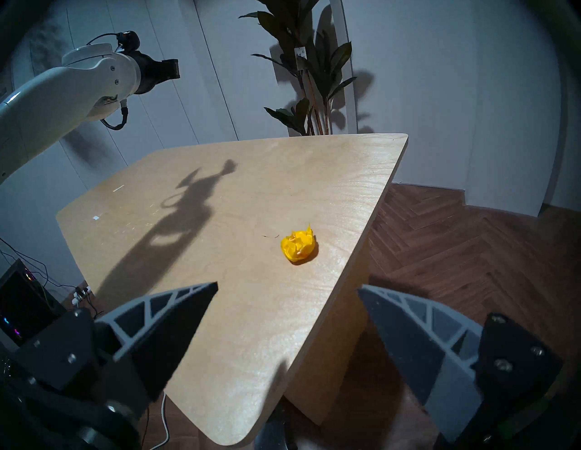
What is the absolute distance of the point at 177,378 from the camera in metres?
0.168

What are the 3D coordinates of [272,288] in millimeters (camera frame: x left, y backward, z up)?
(15, -224, -65)

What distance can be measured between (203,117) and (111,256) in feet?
7.184

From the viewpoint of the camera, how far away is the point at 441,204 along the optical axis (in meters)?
1.367

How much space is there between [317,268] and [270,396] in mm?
123

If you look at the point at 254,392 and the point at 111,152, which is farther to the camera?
the point at 111,152

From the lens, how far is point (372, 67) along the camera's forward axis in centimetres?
130.3

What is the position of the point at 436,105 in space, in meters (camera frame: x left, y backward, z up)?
(-0.937, -1.229, 0.751)

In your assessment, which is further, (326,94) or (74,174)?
(74,174)

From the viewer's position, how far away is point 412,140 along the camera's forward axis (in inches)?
56.91

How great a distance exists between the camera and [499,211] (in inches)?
46.15

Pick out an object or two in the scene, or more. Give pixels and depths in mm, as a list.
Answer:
- yellow scrap (298, 245): 235 mm

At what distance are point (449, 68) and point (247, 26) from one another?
4.920 feet

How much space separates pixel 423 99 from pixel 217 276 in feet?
5.317

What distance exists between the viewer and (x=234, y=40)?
1651 millimetres

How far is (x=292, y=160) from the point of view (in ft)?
1.619

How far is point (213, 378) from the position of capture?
0.163 meters
